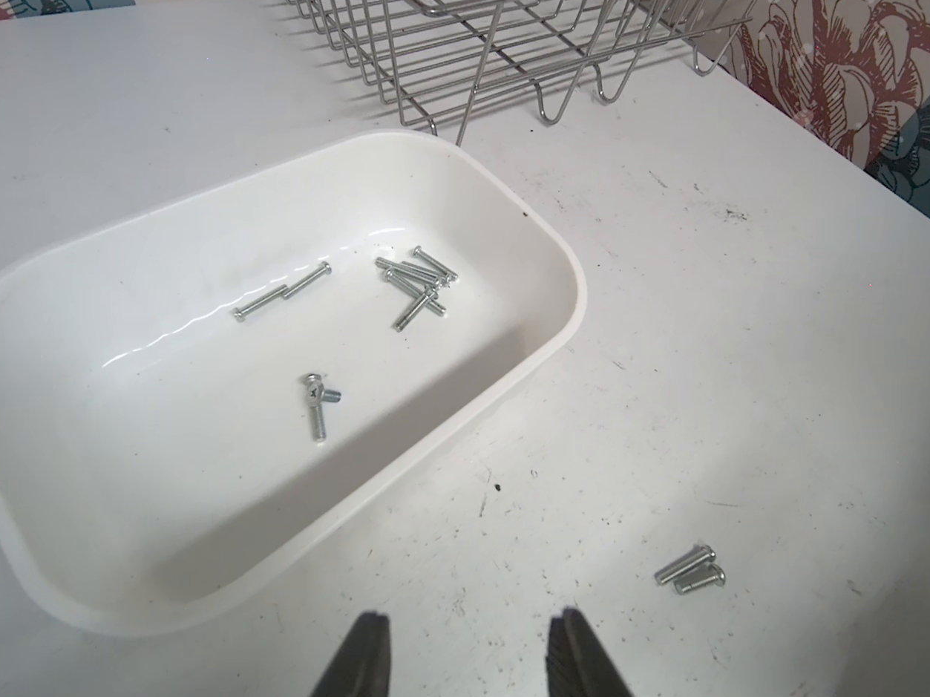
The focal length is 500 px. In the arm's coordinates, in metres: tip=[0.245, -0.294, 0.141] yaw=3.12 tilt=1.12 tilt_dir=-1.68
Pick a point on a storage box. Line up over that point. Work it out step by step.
Storage box: pixel (168, 464)
Where the gripper would land: (416, 688)
Error right in the picture ≈ -0.119 m
Error up in the picture ≈ 0.081 m
Picture right, in the arm's axes = (cos(yaw), sin(yaw)) = (cos(3.12), sin(3.12)) = (-1.000, 0.022)
Picture up, in the arm's axes = (-sin(yaw), cos(yaw)) = (-0.022, -1.000)
Move = error right · picture right + error up · picture up = -0.119 · (-1.000, 0.022) + 0.081 · (-0.022, -1.000) = (0.117, -0.084) m
New position = tip + move = (0.245, -0.294) + (0.117, -0.084) = (0.362, -0.378) m
Length of the move = √(0.117² + (-0.084)²) = 0.144 m
Lined up before moving (within 0.02 m)? 0.144 ≥ 0.02, so no
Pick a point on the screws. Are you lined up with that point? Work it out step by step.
Screws: pixel (420, 287)
Where the gripper would land: (416, 688)
Error right in the picture ≈ -0.009 m
Error up in the picture ≈ 0.198 m
Picture right, in the arm's axes = (cos(yaw), sin(yaw)) = (cos(3.12), sin(3.12)) = (-1.000, 0.022)
Picture up, in the arm's axes = (-sin(yaw), cos(yaw)) = (-0.022, -1.000)
Move = error right · picture right + error up · picture up = -0.009 · (-1.000, 0.022) + 0.198 · (-0.022, -1.000) = (0.005, -0.198) m
New position = tip + move = (0.245, -0.294) + (0.005, -0.198) = (0.250, -0.492) m
Length of the move = √(0.005² + (-0.198)²) = 0.198 m
Lined up (within 0.02 m)? 0.198 ≥ 0.02, so no
